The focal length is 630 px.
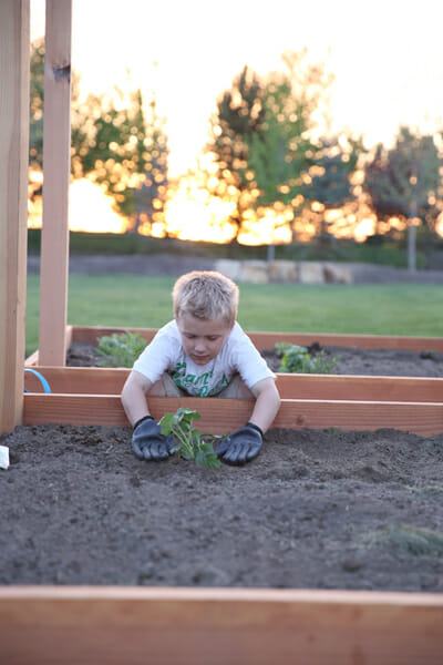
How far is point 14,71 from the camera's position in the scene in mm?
2568

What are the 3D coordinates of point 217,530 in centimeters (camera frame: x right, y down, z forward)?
(-1, 58, 184)

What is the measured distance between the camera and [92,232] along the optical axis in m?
23.6

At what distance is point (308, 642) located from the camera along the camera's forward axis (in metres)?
1.31

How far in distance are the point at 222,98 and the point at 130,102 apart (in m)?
7.12

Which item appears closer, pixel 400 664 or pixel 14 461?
pixel 400 664

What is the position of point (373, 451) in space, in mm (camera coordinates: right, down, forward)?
(649, 507, 2666)

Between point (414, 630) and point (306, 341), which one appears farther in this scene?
point (306, 341)

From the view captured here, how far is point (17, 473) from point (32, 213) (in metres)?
19.5

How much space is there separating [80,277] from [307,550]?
17719 mm

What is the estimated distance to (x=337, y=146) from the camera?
82.1ft

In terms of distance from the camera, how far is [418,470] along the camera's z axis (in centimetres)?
250

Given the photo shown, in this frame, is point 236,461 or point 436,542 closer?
point 436,542

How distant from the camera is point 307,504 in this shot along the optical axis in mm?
2027

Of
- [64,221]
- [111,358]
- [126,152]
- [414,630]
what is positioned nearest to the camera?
[414,630]

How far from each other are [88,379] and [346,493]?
186 cm

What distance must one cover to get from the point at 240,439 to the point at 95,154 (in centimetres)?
2154

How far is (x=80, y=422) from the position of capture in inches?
115

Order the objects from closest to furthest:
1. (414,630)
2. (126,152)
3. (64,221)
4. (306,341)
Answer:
(414,630) → (64,221) → (306,341) → (126,152)

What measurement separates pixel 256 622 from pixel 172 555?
427 mm

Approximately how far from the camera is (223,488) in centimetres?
222

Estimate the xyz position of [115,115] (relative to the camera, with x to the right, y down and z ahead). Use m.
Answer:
(-3.69, -7.55, 21.81)

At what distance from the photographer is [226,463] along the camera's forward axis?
100 inches
